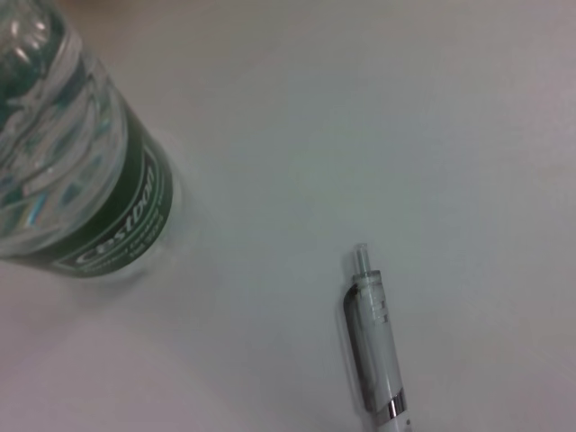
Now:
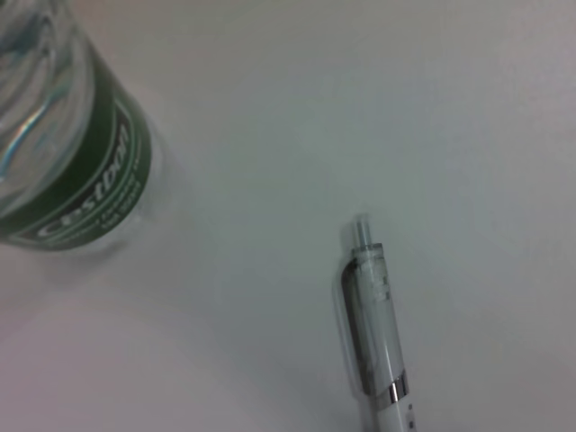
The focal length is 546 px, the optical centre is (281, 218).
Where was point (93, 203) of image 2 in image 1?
[123, 234]
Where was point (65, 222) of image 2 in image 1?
[99, 251]
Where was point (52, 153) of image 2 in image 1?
[93, 191]
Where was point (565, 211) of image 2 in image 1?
[548, 241]
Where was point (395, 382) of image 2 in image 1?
[394, 399]
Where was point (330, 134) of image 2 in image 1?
[332, 172]
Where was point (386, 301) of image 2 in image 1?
[384, 323]
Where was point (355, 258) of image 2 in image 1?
[355, 284]
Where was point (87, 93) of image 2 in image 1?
[122, 140]
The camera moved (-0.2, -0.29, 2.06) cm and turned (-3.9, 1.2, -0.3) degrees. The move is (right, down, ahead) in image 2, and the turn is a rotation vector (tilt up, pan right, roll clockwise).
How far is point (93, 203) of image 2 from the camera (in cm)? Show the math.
Same point in image 1: (123, 234)
Lens distortion: small
Without the rotation = (123, 234) rotated by (3.9, -1.2, 0.3) degrees = (110, 196)
Disparity in x = 110 - 93 = 17 px
Pixels from centre = 110 - 281 = -171 px
Depth = (focal length · move right - pixels from centre · move ahead) / disparity = (546 · (-0.2) - (-171) · 2.06) / 17 = (-109.2 - (-352.26)) / 17 = 243.06 / 17 = 14.3 cm
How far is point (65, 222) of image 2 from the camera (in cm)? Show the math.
Same point in image 1: (99, 251)
Lens distortion: small
Without the rotation = (99, 251) rotated by (3.9, -1.2, 0.3) degrees = (86, 213)
Disparity in x = 86 - 65 = 21 px
Pixels from centre = 86 - 281 = -195 px
Depth = (focal length · move right - pixels from centre · move ahead) / disparity = (546 · (-0.2) - (-195) · 2.06) / 21 = (-109.2 - (-401.7)) / 21 = 292.5 / 21 = 13.9 cm
